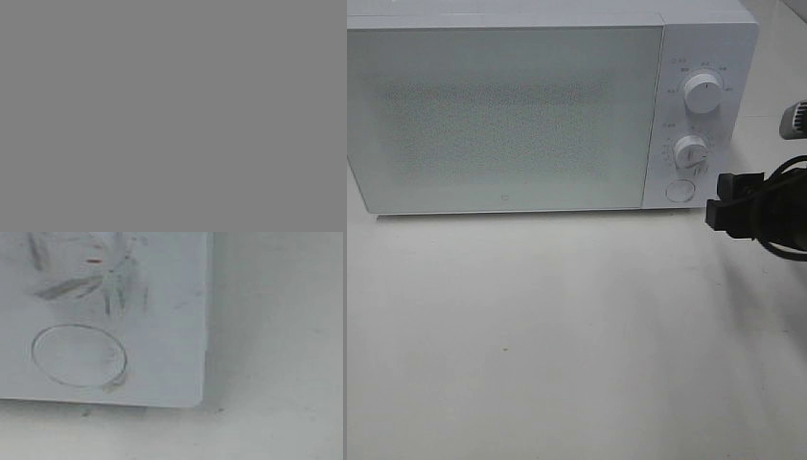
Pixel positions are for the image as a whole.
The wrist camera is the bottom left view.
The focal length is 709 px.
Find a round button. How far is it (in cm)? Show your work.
Location: (80, 358)
Endpoints: (31, 352), (126, 360)
Size in the image = sqrt((126 - 31)^2 + (360 - 352)^2) = 95 px
Actual size: about 3.6 cm
Depth = focal length * actual size / size in the image = 709 * 3.6 / 95 = 26.9 cm
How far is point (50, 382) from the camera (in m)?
0.28
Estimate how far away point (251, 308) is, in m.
0.35
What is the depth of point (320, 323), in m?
0.34
